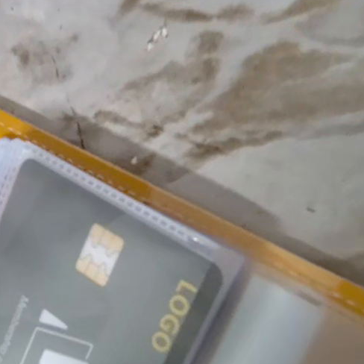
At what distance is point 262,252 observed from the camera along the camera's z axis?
0.111m

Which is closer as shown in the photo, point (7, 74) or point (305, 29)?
point (305, 29)

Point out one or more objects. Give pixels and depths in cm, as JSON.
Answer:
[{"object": "black Vip card", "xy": [74, 336], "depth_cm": 10.9}]

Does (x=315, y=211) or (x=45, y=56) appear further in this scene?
(x=45, y=56)

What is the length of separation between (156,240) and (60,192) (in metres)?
0.025

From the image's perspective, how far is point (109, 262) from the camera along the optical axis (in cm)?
10.8

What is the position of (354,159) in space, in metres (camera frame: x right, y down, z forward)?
(0.033, -0.004, 0.110)

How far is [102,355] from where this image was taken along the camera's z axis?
10.6 cm

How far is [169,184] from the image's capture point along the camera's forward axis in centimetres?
12.0

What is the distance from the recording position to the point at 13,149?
121mm

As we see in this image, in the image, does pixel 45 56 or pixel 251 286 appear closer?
pixel 251 286

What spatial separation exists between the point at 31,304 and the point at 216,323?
4.2 cm

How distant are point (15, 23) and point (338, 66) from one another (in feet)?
0.271

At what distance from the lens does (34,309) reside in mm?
112

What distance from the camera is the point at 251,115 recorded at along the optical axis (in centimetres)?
11.6

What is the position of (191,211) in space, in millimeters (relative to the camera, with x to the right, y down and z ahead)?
(1, 7, 117)

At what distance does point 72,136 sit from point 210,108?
0.118 feet

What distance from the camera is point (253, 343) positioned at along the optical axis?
4.22 inches
